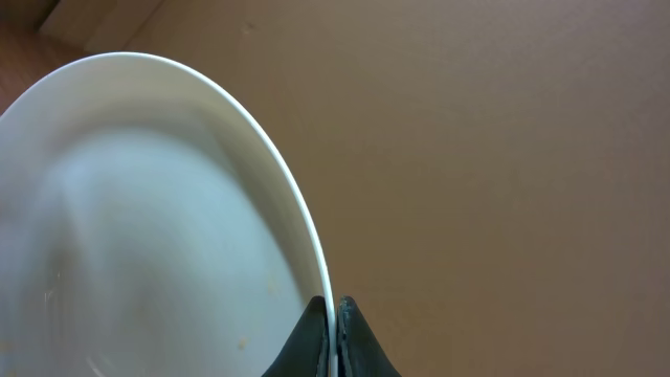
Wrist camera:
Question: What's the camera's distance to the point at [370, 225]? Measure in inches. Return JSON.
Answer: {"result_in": 17.0}

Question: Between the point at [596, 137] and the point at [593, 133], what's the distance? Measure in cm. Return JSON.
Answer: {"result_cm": 0.5}

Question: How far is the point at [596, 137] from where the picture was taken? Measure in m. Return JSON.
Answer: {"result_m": 0.347}

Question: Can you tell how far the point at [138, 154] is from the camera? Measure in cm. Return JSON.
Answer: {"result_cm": 13.0}

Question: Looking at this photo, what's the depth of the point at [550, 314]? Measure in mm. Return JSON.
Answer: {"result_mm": 356}

